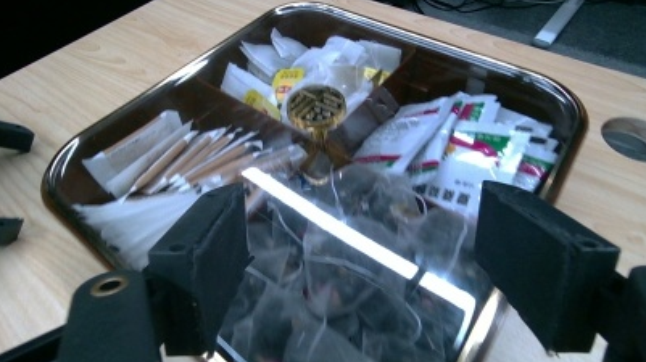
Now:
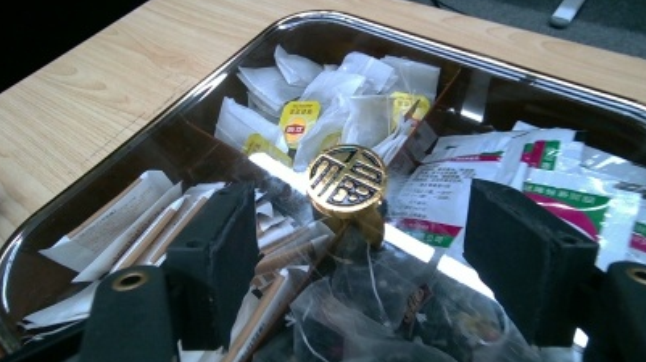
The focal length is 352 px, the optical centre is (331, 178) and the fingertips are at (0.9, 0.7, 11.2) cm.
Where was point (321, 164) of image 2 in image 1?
[299, 96]
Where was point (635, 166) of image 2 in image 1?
[539, 124]
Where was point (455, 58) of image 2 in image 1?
[411, 40]
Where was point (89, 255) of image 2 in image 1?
[113, 174]
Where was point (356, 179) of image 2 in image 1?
[323, 106]
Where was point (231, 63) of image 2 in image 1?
[235, 37]
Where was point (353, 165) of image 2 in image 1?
[321, 98]
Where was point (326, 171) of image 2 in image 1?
[302, 100]
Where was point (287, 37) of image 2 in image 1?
[282, 22]
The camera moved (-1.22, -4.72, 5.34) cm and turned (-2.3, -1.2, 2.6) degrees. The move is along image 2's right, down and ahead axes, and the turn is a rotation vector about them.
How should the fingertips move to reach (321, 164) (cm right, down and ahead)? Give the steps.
Same point in image 1: (299, 96)
Lens distortion: small
With the camera's turn undone = (299, 96) rotated by (2.3, 1.2, -2.6) degrees = (302, 83)
Disparity in y = 83 - 164 = -81 px
Pixels from centre = 83 - 178 = -95 px
Depth = (focal length * move down - pixels from centre * move ahead) / disparity = (352 * (-4.72) - (-95) * 5.34) / (-81) = (-1661.44 - (-507.3)) / (-81) = -1154.14 / (-81) = 14.2 cm
Right of the camera = (x - centre x) * depth / focal length = (321 - 331) * 14.2 / 352 = -0.4 cm
Down from the camera = (y - centre y) * depth / focal length = (164 - 178) * 14.2 / 352 = -0.6 cm
From the fingertips = (right, down, depth) - fingertips = (-0.4, -0.6, 14.2) - (0.9, 0.7, 11.2) = (-1.3, -1.3, 3.0) cm
Between the fingers? no
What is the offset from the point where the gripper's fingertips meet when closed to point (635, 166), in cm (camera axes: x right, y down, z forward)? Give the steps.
Same point in image 1: (539, 124)
Lens distortion: small
With the camera's turn undone = (539, 124) rotated by (2.3, 1.2, -2.6) degrees = (548, 99)
Disparity in x = 548 - 635 = -87 px
Pixels from centre = 548 - 331 = 217 px
Depth = (focal length * move right - pixels from centre * move ahead) / disparity = (352 * (-1.22) - 217 * 5.34) / (-87) = (-429.44 - 1158.78) / (-87) = -1588.22 / (-87) = 18.3 cm
Right of the camera ~ 16.0 cm
Down from the camera ~ -0.6 cm
From the fingertips = (right, down, depth) - fingertips = (16.0, -0.6, 18.3) - (0.9, 0.7, 11.2) = (15.1, -1.3, 7.1) cm
Between the fingers? no
